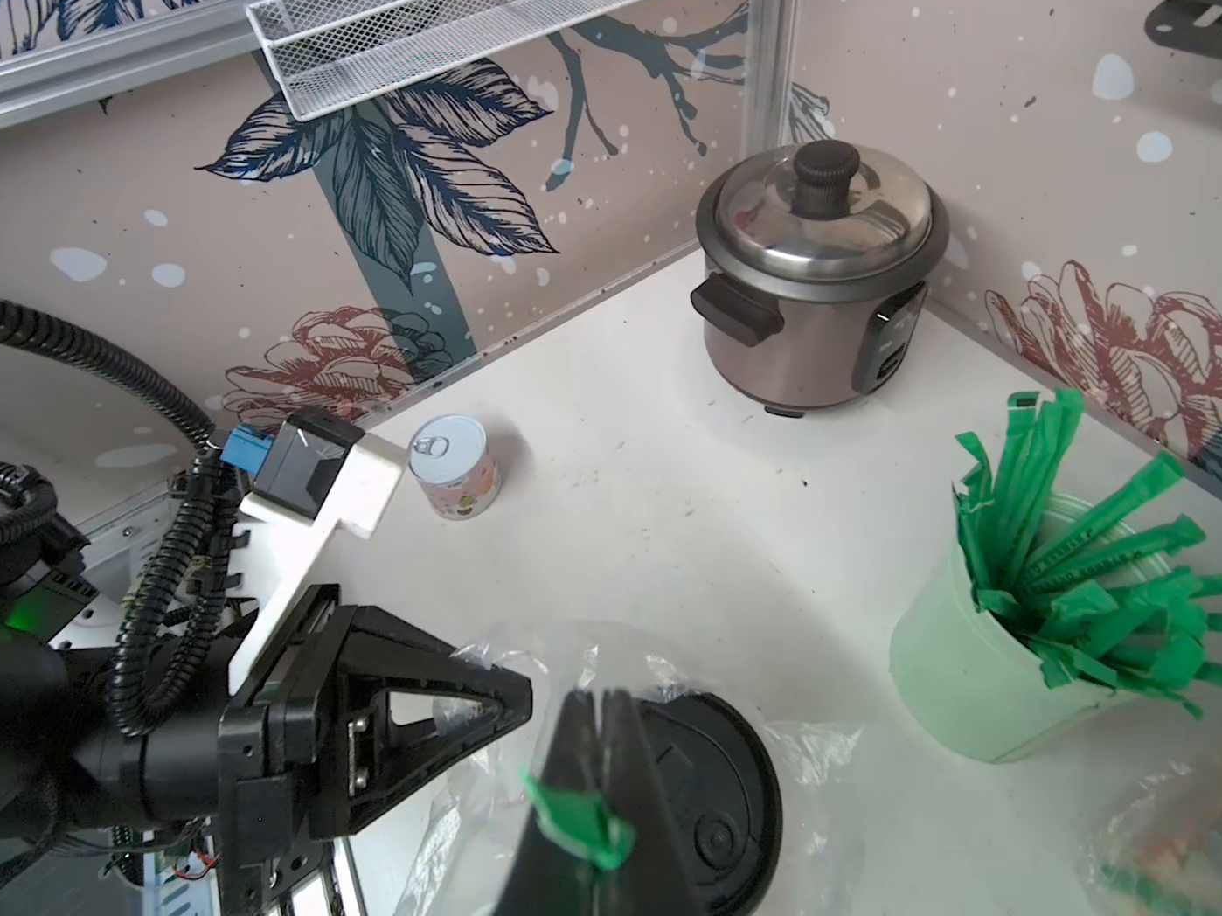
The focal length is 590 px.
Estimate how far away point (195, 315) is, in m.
0.562
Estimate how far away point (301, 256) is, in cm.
58.4
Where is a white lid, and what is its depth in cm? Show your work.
Pixel: (447, 447)
Endpoints: (418, 477), (474, 420)
Apparent size = sqrt((474 - 418)^2 + (477 - 420)^2) = 80 px
Physical size: about 7.0 cm
Distance = focal length * physical size / apparent size = 590 * 7.0 / 80 = 51.6 cm
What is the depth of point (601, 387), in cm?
64.9
